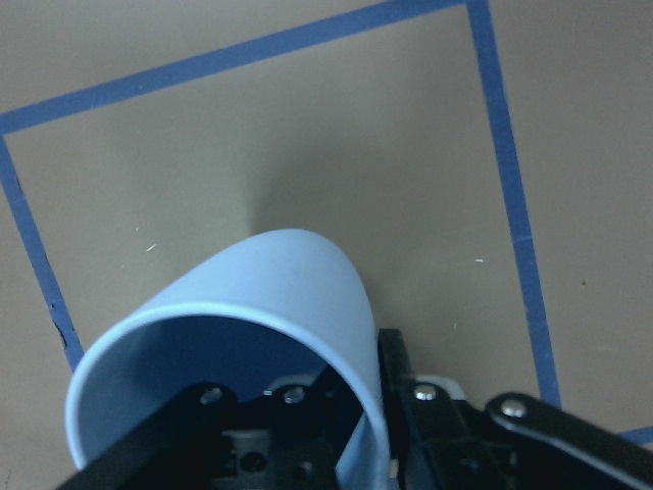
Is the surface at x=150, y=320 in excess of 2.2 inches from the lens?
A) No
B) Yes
B)
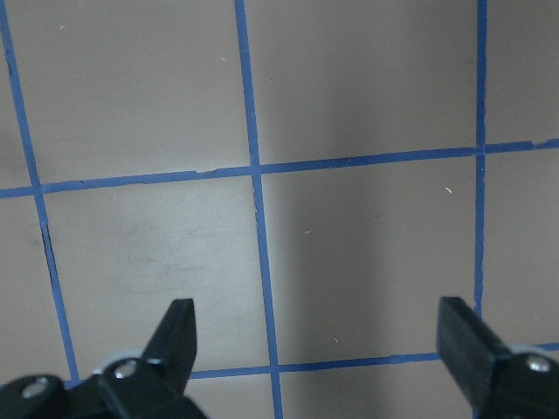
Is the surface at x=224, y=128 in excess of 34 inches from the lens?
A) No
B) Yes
A)
